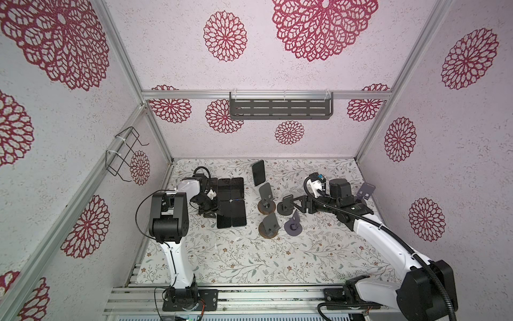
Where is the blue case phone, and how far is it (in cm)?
(237, 187), 110.1 cm
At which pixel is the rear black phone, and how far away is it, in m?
(258, 169), 1.005 m
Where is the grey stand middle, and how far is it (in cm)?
(286, 207), 96.3 cm
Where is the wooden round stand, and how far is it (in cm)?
(269, 228), 87.5 cm
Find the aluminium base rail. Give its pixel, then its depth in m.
(122, 300), 0.767 m
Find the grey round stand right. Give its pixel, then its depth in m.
(365, 191), 0.982 m
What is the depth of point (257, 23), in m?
0.752
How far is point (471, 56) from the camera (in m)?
0.624
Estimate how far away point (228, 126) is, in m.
1.110
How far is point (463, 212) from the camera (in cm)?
65.9
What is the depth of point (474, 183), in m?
0.619
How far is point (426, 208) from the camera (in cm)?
79.8
